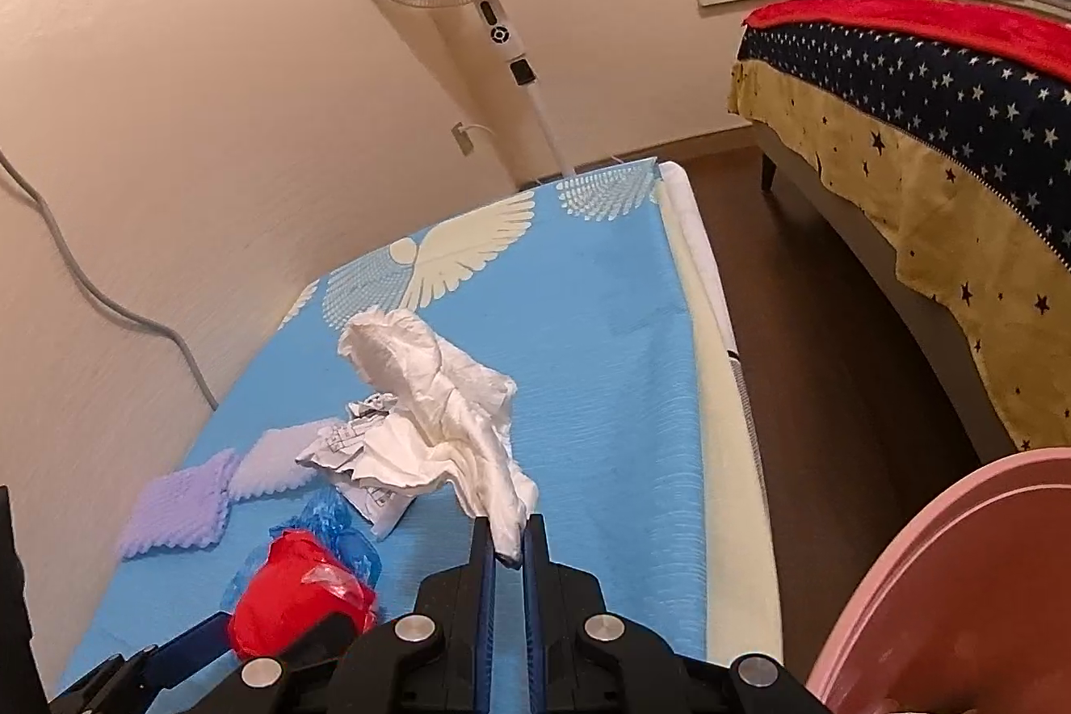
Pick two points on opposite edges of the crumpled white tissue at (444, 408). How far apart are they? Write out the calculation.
Real size ≈ 4.4 cm
Endpoints: (407, 497), (467, 355)
Size in the image = sqrt((467 - 407)^2 + (497 - 355)^2) = 154 px
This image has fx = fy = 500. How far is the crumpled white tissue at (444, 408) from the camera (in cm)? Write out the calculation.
Distance from the camera = focal length * real size / size in the image = 500 * 4.4 / 154 = 14.3 cm
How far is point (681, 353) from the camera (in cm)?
21.8
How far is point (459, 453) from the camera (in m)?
0.130
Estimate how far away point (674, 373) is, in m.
0.211
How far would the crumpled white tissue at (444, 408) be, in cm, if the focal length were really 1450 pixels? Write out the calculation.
Distance from the camera = focal length * real size / size in the image = 1450 * 4.4 / 154 = 41.4 cm
